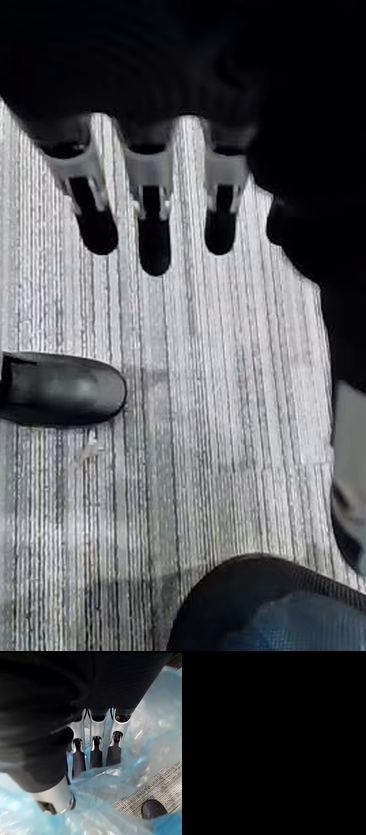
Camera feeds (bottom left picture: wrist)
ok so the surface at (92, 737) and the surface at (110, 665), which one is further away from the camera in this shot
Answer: The surface at (92, 737)
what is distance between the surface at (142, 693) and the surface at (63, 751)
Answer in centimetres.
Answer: 5.8 cm
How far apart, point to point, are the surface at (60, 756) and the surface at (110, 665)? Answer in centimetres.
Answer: 5.0 cm
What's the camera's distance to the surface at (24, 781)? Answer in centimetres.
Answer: 6.0 cm
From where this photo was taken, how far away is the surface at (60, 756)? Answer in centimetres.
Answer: 6.4 cm
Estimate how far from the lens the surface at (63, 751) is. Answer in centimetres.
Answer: 6.4 cm
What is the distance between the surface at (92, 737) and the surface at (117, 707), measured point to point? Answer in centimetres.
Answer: 6.1 cm
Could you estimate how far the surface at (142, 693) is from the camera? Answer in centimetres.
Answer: 7.0 cm
